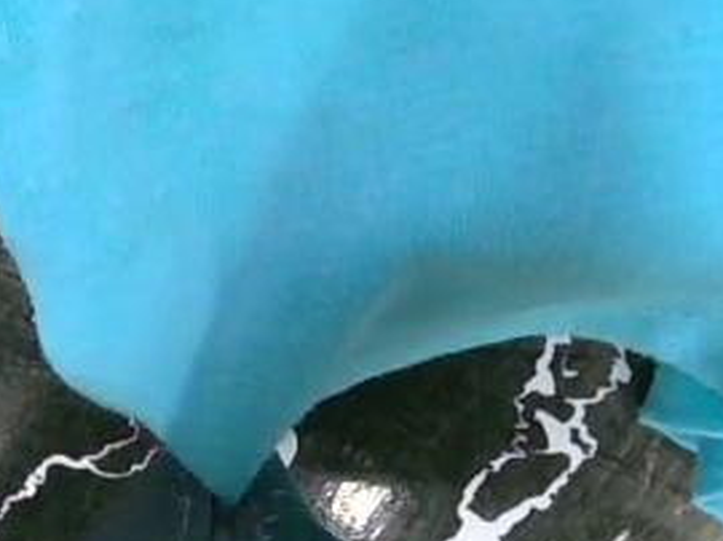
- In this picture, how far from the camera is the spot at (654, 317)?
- 122 mm
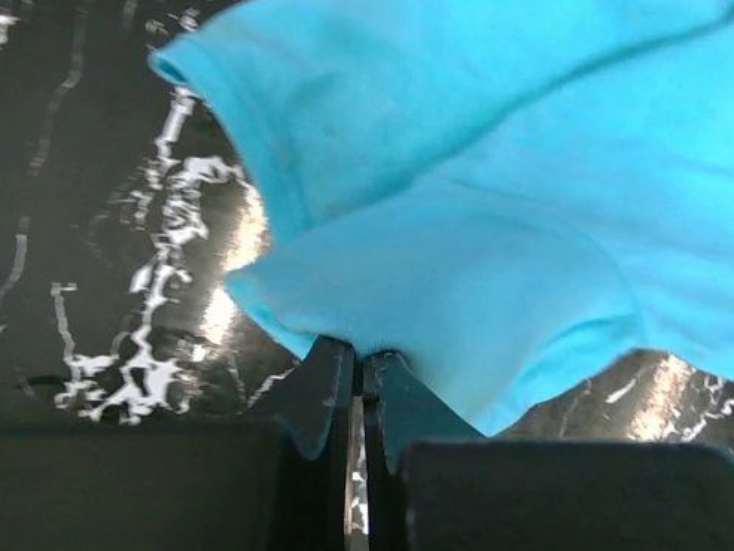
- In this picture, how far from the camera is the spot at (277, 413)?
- 87 mm
